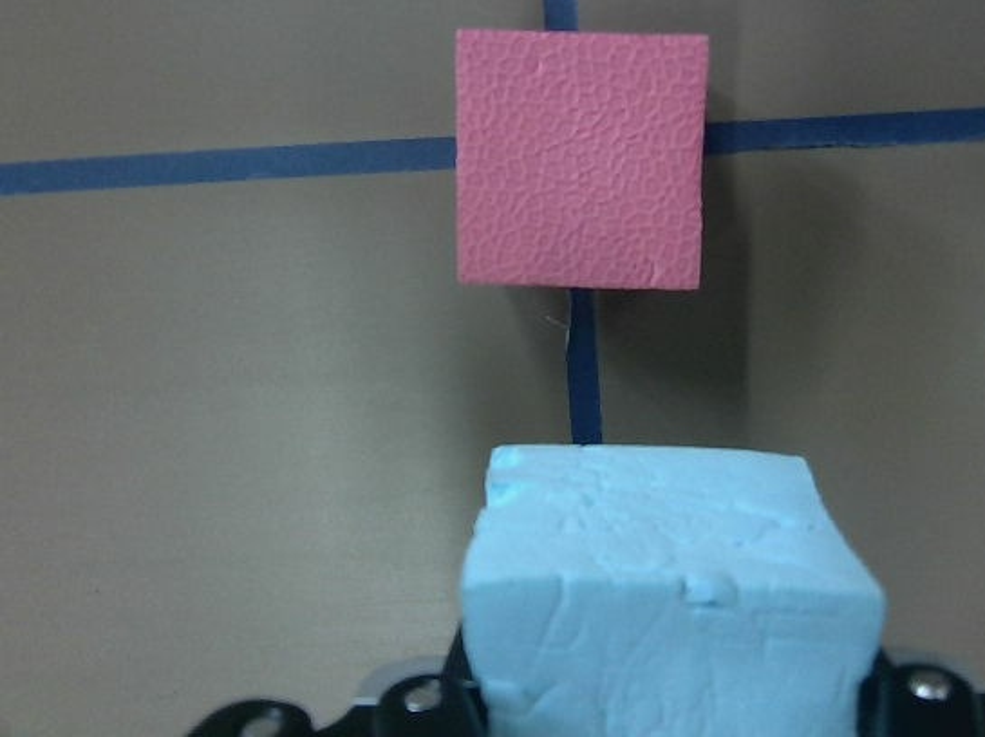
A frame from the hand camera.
Which sits in front relative to the camera, the pink cube or the held block?
=> Looks like the held block.
Tell me if the pink cube is wider than 10 centimetres. Yes or no?
=> No.
